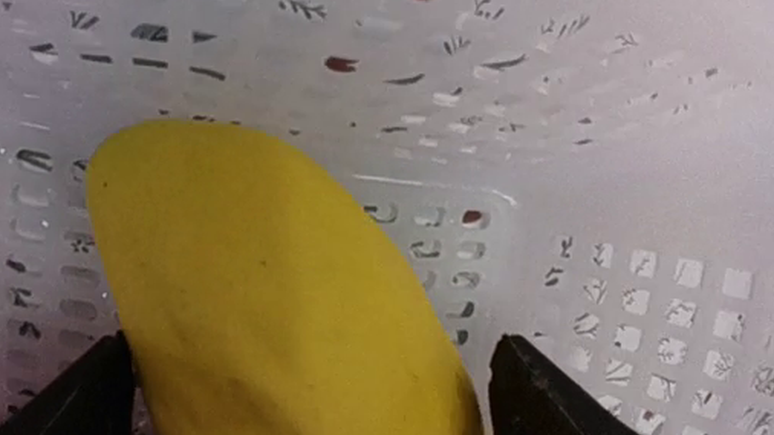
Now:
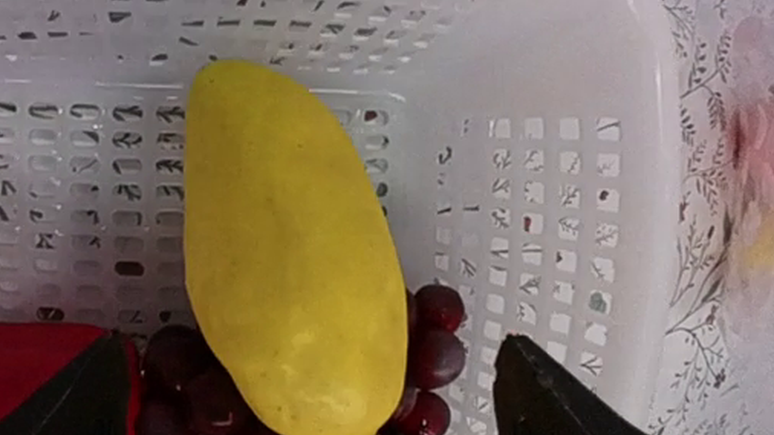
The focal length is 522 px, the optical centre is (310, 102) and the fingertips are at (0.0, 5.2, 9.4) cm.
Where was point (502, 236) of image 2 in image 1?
[615, 394]
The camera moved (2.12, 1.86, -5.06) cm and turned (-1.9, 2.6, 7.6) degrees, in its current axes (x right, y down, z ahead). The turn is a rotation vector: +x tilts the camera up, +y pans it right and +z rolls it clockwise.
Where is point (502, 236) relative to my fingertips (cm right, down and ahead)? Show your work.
Same point in image 1: (615, 394)
Lens distortion: too large to triangulate
Estimated depth ≈ 16.6 cm
Right of the camera ≈ 6.6 cm
Down from the camera ≈ 4.6 cm
From the fingertips = (right, down, depth) - fingertips = (6.6, 4.6, 16.6) - (0.0, 5.2, 9.4) = (6.6, -0.6, 7.2) cm
Would the fingertips close on that exact spot? no
